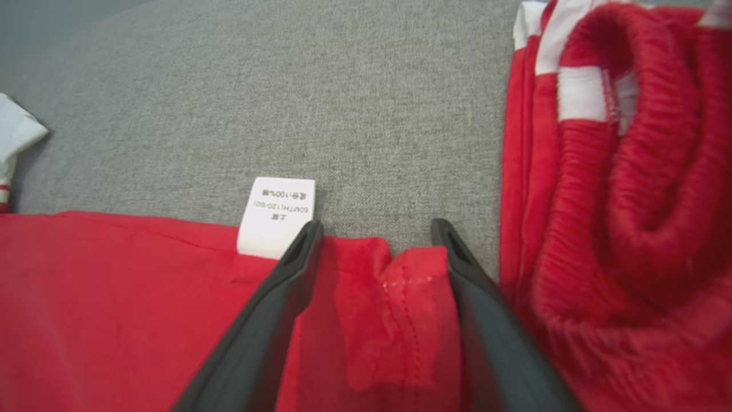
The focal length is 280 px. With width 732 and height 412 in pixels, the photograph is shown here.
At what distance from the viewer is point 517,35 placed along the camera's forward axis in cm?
11.4

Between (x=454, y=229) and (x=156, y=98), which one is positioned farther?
(x=156, y=98)

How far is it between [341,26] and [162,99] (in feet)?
0.35

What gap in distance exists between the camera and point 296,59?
140mm

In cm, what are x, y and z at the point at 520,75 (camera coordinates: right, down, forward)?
(5.9, -4.9, 10.6)

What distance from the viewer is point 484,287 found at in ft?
0.24

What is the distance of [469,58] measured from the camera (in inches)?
4.64

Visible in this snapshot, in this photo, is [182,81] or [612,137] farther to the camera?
[182,81]

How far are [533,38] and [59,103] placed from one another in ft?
0.94

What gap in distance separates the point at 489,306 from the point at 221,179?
0.12m

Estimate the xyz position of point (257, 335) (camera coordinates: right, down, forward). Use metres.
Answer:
(-0.024, 0.030, 0.063)

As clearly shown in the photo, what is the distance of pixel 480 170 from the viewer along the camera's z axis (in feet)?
0.33

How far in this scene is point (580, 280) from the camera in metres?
0.07

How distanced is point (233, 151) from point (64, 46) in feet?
0.77

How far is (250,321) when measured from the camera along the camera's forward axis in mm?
66

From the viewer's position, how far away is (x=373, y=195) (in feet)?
0.35

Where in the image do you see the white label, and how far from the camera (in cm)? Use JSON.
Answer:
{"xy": [275, 214], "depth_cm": 11.0}

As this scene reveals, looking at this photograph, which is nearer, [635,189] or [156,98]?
[635,189]
